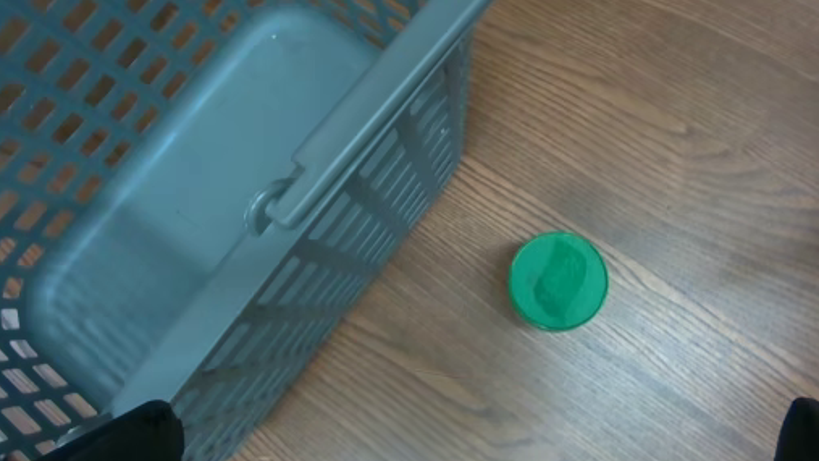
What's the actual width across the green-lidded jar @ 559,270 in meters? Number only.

0.064

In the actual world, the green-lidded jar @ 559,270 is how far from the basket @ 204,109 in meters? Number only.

0.329

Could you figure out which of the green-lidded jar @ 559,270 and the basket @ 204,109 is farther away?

basket

